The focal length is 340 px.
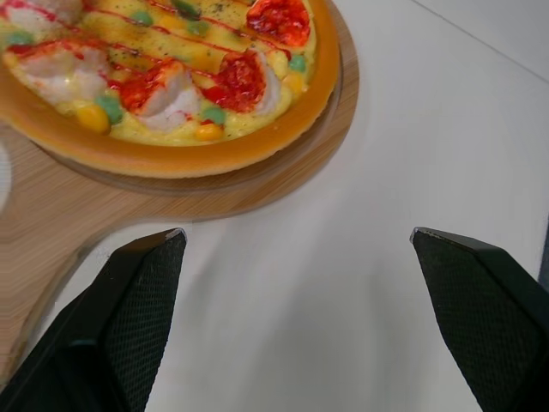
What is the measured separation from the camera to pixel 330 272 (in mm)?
169

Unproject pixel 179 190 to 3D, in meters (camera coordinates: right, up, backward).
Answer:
(-0.044, 0.008, -0.154)

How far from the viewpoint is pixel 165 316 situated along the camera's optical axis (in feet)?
0.279

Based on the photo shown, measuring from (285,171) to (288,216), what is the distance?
23 millimetres

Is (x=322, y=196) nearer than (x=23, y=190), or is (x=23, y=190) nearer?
(x=23, y=190)

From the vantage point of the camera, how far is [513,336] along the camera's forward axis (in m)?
0.062

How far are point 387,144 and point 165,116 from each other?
12.9cm

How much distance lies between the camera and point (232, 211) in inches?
6.23

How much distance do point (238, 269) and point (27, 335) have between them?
0.085m

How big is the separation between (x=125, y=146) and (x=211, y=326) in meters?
0.084

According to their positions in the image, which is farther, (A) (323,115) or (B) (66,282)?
(A) (323,115)

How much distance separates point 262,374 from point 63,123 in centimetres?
13.2

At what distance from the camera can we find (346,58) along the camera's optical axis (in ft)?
0.681

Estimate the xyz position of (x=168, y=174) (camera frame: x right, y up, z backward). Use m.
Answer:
(-0.042, 0.013, -0.134)

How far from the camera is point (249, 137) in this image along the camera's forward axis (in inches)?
5.79

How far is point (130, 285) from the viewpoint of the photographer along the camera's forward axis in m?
0.065

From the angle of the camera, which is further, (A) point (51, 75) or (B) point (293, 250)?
(B) point (293, 250)

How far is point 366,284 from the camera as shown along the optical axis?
170mm

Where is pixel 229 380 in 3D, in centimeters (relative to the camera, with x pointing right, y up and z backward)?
(-2.0, -7.4, -14.3)

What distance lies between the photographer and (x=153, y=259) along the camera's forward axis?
7.7 centimetres
